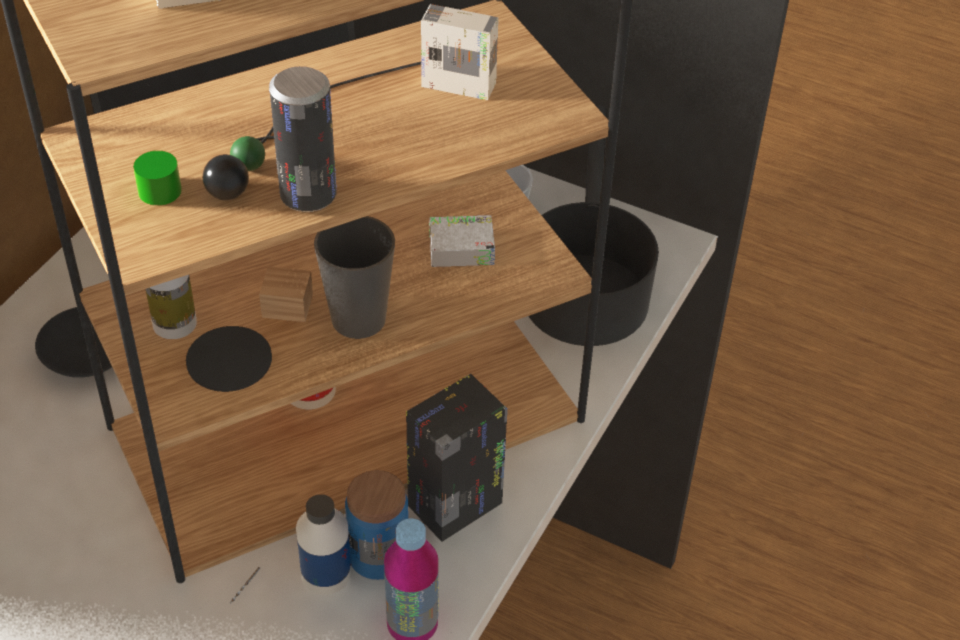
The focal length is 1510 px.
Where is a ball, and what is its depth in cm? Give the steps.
Position in the image: (225, 177)
Opposite edges: (202, 177), (248, 177)
Size in pixels = 248 - 202 = 46 px
Real size ≈ 4.2 cm
Depth = focal length · real size / size in pixels = 1510 · 4.2 / 46 = 137.9 cm
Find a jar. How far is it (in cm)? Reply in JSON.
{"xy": [373, 519], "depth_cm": 158.8}
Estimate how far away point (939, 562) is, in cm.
278.6
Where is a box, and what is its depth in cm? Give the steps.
Position in the image: (459, 51)
Opposite edges: (450, 92), (466, 11)
Size in pixels = √((466 - 450)² + (92 - 11)²) = 83 px
Real size ≈ 8.5 cm
Depth = focal length · real size / size in pixels = 1510 · 8.5 / 83 = 154.6 cm
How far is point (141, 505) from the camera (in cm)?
173.4
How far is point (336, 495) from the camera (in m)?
1.735
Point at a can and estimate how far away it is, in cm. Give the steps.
Position in the image: (303, 138)
Opposite edges: (297, 66), (310, 211)
Size in pixels = √((310 - 297)² + (211 - 66)²) = 146 px
Real size ≈ 13.9 cm
Depth = focal length · real size / size in pixels = 1510 · 13.9 / 146 = 143.8 cm
